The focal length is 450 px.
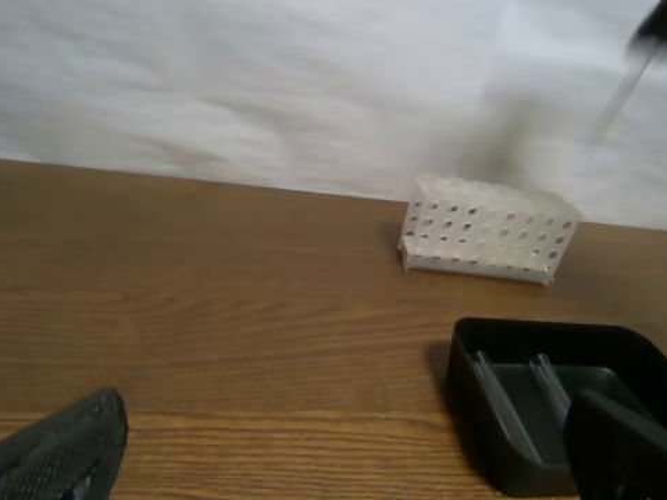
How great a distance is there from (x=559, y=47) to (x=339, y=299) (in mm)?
449

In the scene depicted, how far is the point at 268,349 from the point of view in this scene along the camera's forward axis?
0.360m

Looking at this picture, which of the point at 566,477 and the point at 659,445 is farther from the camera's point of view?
the point at 566,477

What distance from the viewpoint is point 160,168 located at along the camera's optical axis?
61.0 centimetres

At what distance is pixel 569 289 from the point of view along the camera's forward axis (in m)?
0.523

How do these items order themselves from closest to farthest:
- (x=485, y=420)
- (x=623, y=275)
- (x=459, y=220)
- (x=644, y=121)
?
(x=485, y=420) → (x=459, y=220) → (x=623, y=275) → (x=644, y=121)

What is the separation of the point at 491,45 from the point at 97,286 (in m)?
0.531

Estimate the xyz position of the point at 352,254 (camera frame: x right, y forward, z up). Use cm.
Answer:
(2.1, 50.9, -0.6)

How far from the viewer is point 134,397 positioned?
30.1 cm

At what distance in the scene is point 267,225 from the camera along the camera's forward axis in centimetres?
53.6

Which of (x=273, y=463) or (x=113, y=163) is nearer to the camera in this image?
(x=273, y=463)

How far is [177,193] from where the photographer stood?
1.875 feet

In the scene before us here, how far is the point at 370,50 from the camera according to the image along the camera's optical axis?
55.8cm

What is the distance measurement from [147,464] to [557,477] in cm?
24.2

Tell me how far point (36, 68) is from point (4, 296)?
31.9cm

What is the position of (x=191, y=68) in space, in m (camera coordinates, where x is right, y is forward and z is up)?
(-0.174, 0.553, 0.222)

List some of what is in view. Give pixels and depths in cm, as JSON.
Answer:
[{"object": "thin tube", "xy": [616, 95], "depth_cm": 61.7}]

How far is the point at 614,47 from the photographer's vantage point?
0.585 meters
